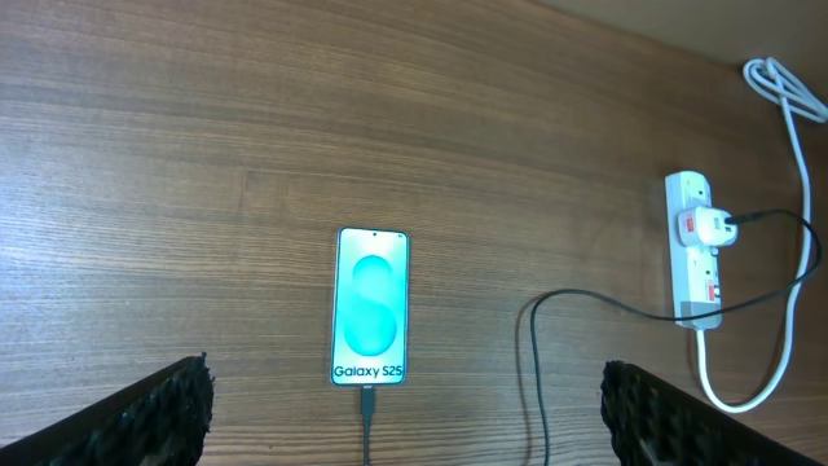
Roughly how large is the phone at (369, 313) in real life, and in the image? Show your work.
Physical size: about 14.4 cm
Edges: (368, 383), (371, 229)
Size in the image = sqrt((371 - 368)^2 + (383 - 229)^2) = 154 px
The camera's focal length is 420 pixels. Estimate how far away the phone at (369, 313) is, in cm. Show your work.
Depth = focal length * physical size / size in the image = 420 * 14.4 / 154 = 39.3 cm
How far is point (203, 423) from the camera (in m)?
0.094
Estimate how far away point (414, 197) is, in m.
0.441
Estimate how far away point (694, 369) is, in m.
0.532
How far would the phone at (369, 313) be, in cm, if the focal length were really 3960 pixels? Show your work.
Depth = focal length * physical size / size in the image = 3960 * 14.4 / 154 = 370.3 cm
